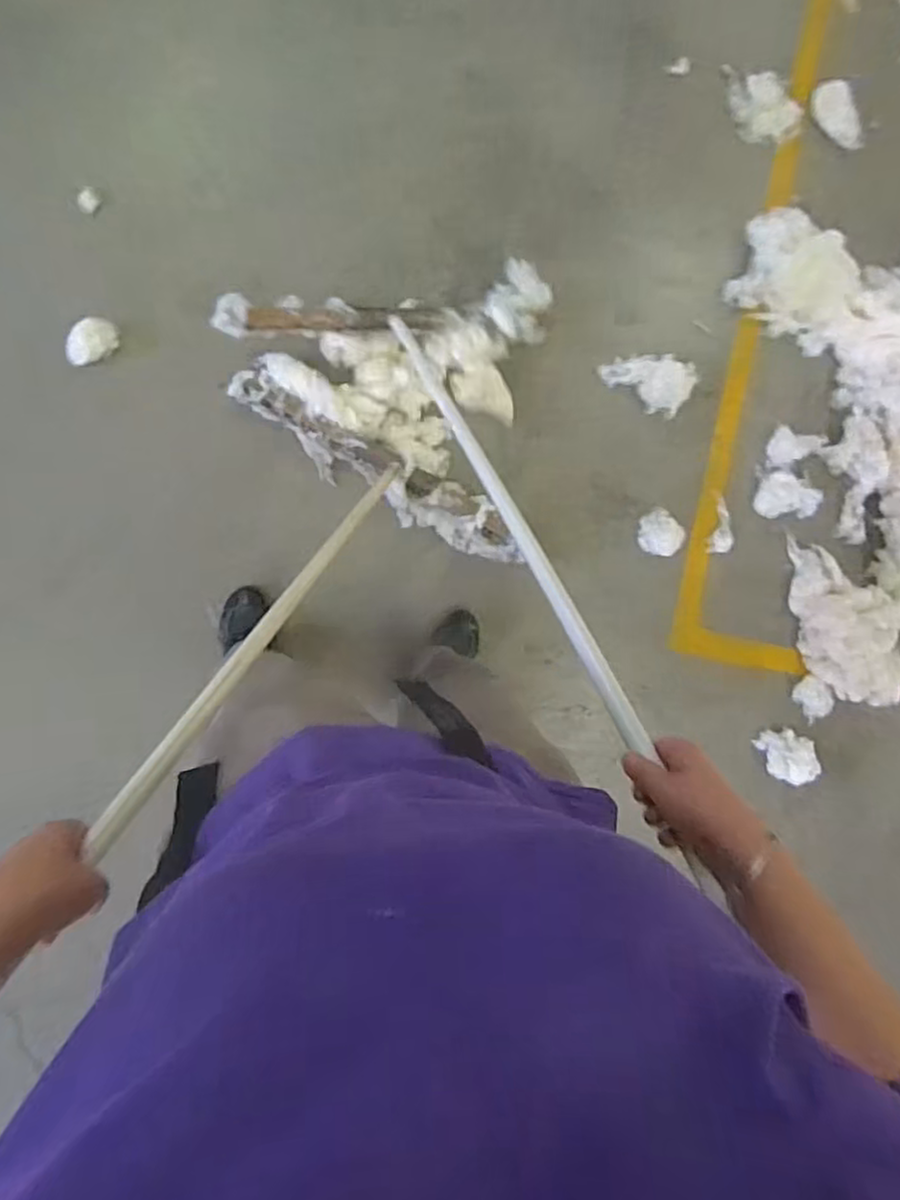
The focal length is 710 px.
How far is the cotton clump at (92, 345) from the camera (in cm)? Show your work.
Edges: (64, 342), (120, 342)
Real size ≈ 9.6 cm
Size in pixels = 120 - 64 = 56 px
Depth = focal length · real size / size in pixels = 710 · 9.6 / 56 = 121.7 cm
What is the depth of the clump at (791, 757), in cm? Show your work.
Edges: (754, 748), (815, 748)
Real size ≈ 12.6 cm
Size in pixels = 815 - 754 = 61 px
Depth = focal length · real size / size in pixels = 710 · 12.6 / 61 = 146.7 cm
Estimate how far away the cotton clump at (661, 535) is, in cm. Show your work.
Edges: (661, 508), (661, 557)
Real size ≈ 9.9 cm
Size in pixels = 557 - 508 = 49 px
Depth = focal length · real size / size in pixels = 710 · 9.9 / 49 = 143.4 cm
